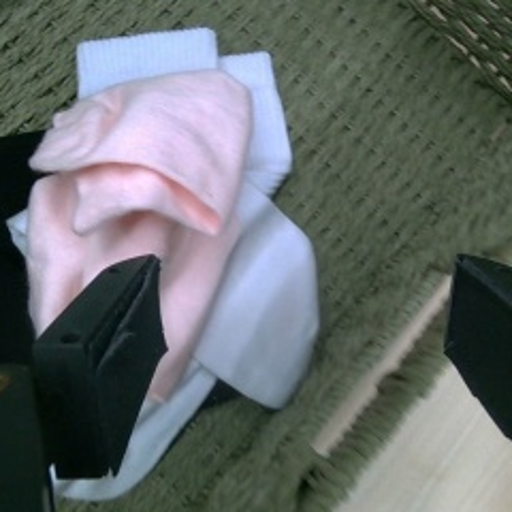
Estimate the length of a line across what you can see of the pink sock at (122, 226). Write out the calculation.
Physical span ~ 8.3 cm
Opposite edges: (30, 213), (232, 242)
Span in the image = sqrt((232 - 30)**2 + (242 - 213)**2) = 204 px
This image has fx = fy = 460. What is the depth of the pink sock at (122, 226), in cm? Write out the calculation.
Depth = focal length * physical span / span in the image = 460 * 8.3 / 204 = 18.7 cm
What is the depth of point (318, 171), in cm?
25.0
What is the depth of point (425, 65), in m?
0.27
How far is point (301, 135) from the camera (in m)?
0.25
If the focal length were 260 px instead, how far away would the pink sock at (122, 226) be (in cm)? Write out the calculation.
Depth = focal length * physical span / span in the image = 260 * 8.3 / 204 = 10.6 cm
